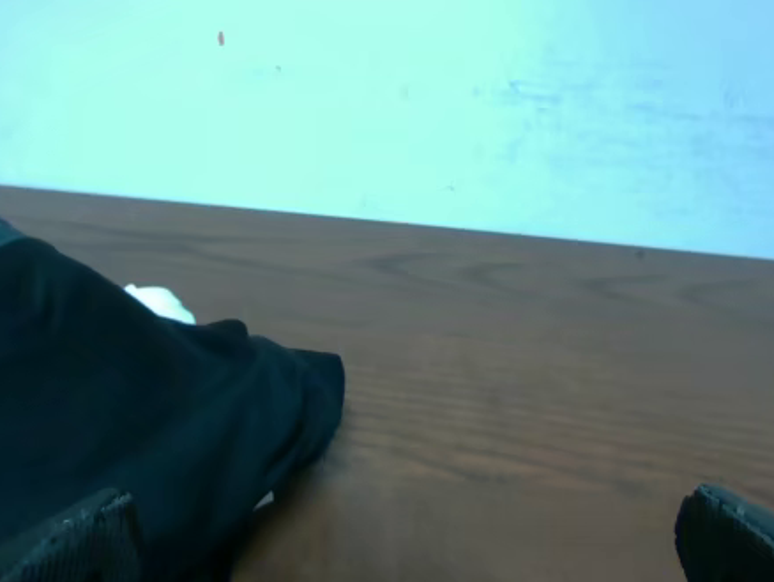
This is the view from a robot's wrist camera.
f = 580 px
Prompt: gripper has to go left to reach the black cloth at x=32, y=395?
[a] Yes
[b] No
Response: [a] Yes

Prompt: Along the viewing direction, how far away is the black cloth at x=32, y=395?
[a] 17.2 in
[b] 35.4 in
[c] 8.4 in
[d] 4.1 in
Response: [c] 8.4 in

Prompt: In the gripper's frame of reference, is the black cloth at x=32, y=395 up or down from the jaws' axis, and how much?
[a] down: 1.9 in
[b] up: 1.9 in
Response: [a] down: 1.9 in

